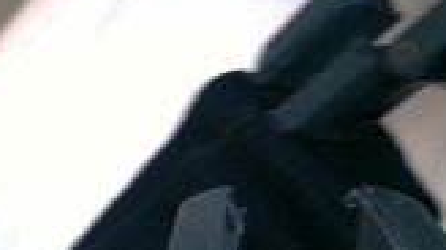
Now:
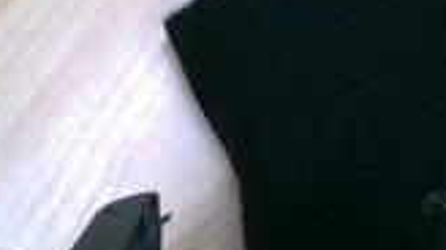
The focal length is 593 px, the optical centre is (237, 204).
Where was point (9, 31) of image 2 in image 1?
out of view
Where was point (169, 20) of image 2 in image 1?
out of view
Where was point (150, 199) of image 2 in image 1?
on the gripper
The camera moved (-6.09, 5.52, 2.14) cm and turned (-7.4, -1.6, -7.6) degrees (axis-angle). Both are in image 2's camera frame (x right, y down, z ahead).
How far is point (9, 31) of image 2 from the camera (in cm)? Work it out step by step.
Same point in image 1: out of view, so can't triangulate
Depth by eye ≈ 14.0 cm
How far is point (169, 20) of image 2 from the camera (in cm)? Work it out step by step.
Same point in image 1: out of view, so can't triangulate
Depth by eye ≈ 14.2 cm
